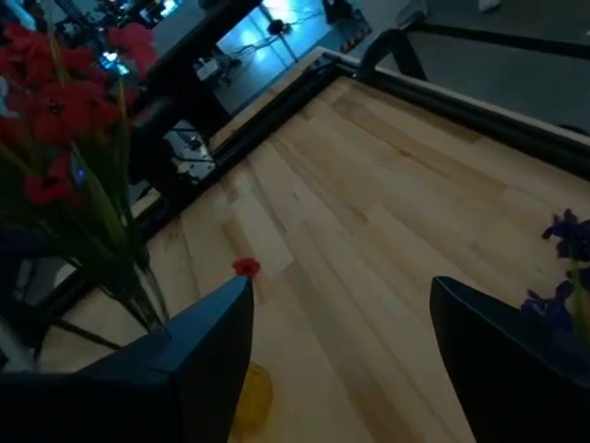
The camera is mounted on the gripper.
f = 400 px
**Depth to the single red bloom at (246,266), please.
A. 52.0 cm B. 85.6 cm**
A

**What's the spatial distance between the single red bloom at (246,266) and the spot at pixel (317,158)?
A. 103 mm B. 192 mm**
B

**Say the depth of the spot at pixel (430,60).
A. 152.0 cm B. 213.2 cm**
B

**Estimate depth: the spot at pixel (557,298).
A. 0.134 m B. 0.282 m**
B

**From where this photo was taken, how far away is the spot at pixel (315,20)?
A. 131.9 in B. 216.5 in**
A

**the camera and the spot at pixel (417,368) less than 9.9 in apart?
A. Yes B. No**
B

